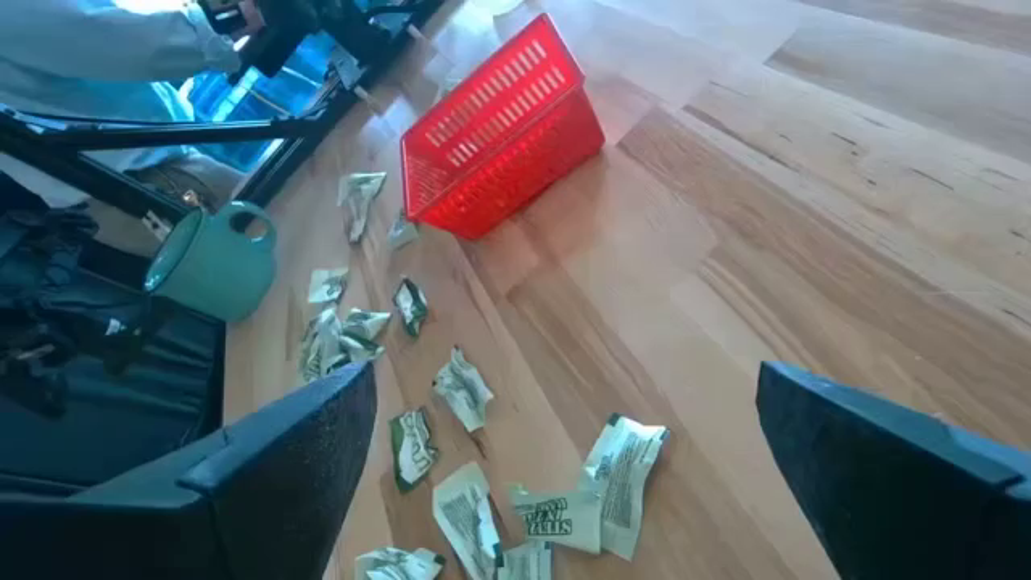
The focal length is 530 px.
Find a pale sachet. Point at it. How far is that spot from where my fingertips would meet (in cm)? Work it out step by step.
Where the fingertips would meet: pixel (574, 382), depth ≈ 10.9 cm
Pale sachet: pixel (629, 445), depth ≈ 24.9 cm
Ahead = object depth − fingertip depth = 24.9 − 10.9 = 14.0 cm
Right of the fingertips ≈ 4.0 cm
Down from the fingertips ≈ 5.4 cm
Straight-line distance = √(ahead² + right² + down²) = √(14.0² + 4.0² + 5.4²) = 15.5 cm
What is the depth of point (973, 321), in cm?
19.2
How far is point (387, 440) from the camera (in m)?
0.360
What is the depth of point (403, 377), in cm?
38.1
